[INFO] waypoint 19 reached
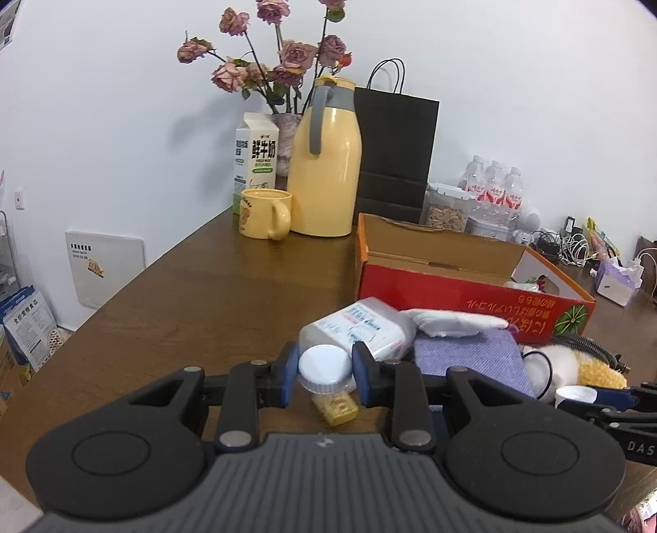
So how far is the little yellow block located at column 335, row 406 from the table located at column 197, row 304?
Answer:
205 mm
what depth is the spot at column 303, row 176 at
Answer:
554 mm
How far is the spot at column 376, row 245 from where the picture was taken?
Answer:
531 mm
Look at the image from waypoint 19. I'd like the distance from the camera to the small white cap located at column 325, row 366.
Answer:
132 mm
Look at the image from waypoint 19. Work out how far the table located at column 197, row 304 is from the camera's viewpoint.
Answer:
328 mm
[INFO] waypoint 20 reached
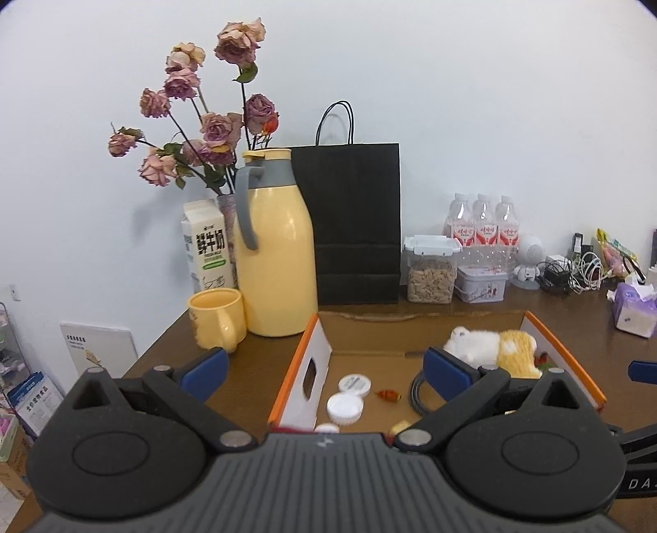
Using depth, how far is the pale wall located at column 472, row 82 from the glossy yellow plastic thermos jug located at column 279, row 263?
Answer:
636 mm
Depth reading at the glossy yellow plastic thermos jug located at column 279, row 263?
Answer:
489 mm
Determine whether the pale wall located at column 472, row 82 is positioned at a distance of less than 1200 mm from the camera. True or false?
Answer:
True
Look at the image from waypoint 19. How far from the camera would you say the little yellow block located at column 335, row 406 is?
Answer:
207 mm
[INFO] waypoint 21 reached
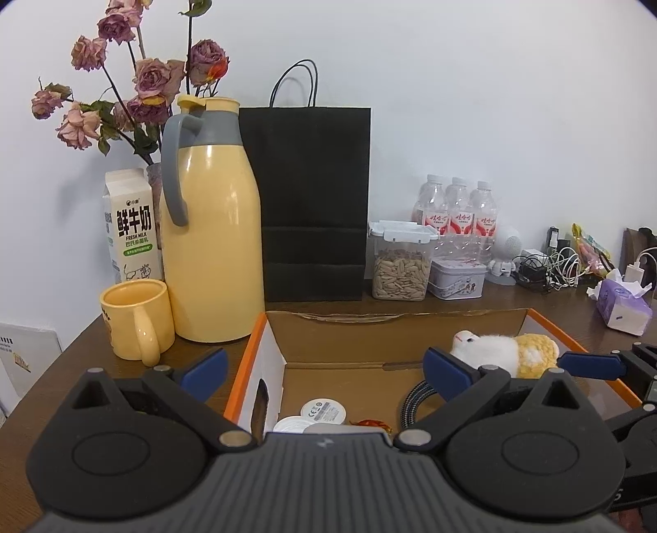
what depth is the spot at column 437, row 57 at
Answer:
521 mm
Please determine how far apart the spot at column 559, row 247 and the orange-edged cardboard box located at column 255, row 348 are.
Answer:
804 mm
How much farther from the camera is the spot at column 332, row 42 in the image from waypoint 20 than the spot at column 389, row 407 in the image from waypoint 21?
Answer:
300 mm
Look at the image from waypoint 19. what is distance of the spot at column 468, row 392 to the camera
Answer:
78 mm
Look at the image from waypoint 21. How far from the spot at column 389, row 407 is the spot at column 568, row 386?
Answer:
232 mm
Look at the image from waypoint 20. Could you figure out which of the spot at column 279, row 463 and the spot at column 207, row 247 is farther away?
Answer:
The spot at column 207, row 247
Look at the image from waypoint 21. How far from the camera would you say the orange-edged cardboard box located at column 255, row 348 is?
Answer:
255 mm
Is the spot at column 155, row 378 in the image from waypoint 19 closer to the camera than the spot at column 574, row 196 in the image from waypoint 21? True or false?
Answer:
True
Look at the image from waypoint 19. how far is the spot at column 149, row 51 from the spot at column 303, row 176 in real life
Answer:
716 mm
